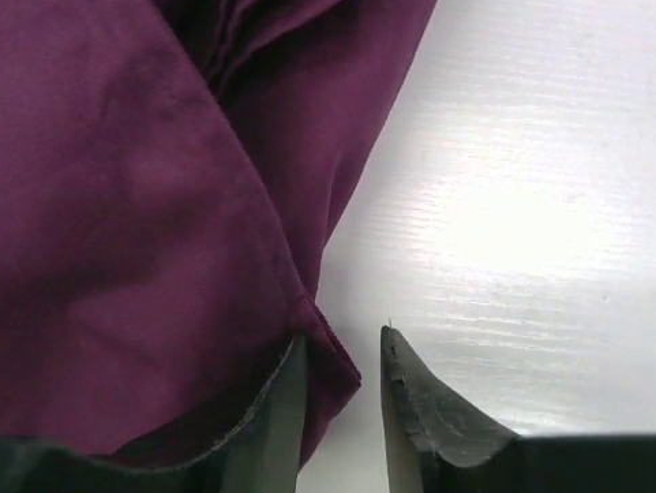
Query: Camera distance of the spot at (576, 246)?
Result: 6.9 in
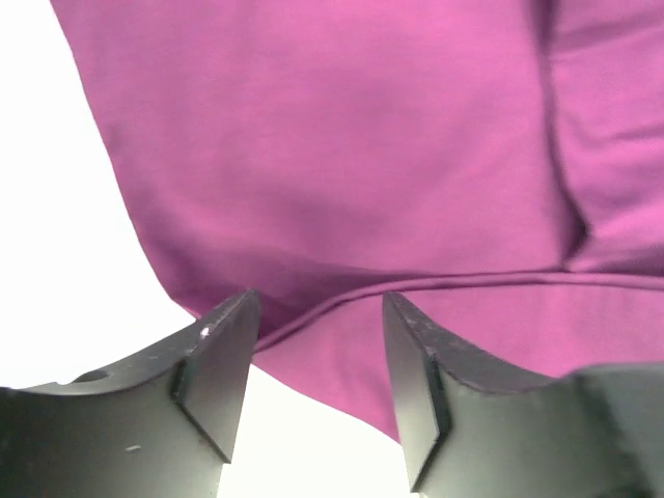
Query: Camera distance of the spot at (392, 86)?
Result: 6.4 in
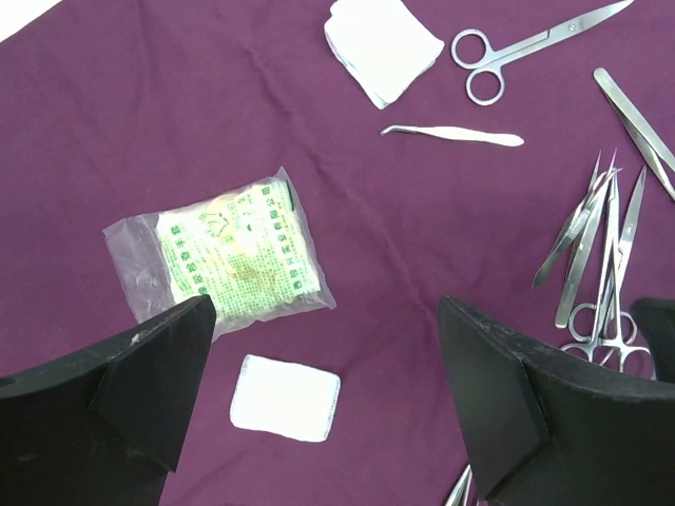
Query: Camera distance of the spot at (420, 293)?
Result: 11.3 in
